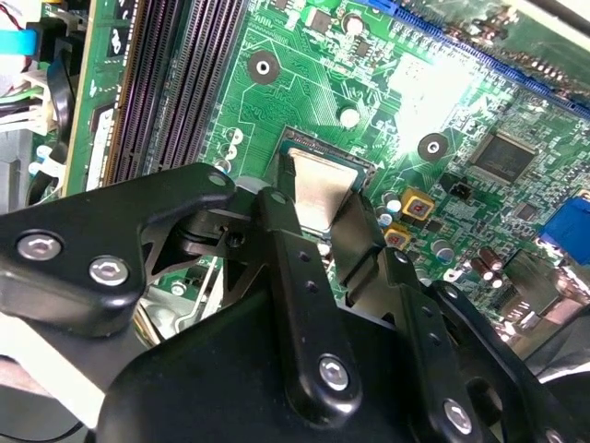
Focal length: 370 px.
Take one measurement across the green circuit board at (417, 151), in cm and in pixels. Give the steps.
Actual span ~ 15.2 cm
Edges: (236, 55), (546, 220)
Span in the image = sqrt((546 - 236)**2 + (220 - 55)**2) = 351 px
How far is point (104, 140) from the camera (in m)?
0.135
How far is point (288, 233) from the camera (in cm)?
9.5
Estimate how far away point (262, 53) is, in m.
0.134
